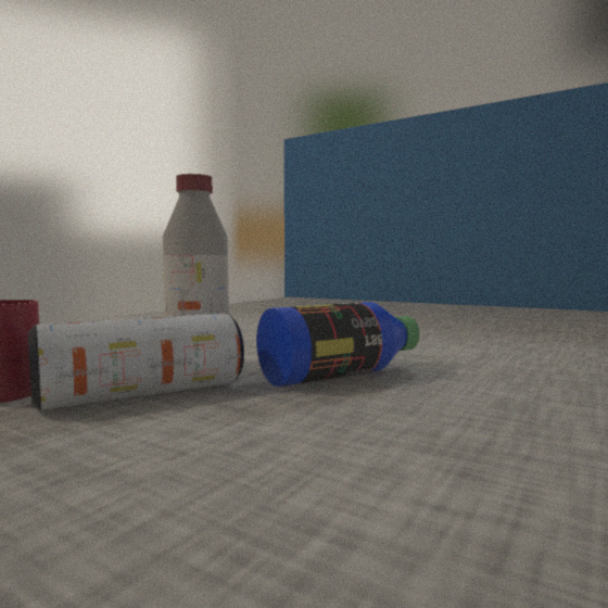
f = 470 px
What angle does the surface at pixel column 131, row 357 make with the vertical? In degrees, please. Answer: 11 deg
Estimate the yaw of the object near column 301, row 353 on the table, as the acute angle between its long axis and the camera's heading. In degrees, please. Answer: 59 deg
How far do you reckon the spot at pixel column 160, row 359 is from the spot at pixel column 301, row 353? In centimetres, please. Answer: 9 cm
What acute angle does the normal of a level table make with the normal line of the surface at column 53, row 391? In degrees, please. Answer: 65 deg
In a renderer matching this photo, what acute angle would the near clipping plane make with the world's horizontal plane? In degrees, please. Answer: 85 deg
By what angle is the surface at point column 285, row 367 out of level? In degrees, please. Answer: 89 deg
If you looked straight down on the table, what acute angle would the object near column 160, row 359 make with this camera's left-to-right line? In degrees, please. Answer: 30 deg
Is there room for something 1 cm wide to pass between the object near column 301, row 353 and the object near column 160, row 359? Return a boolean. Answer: true
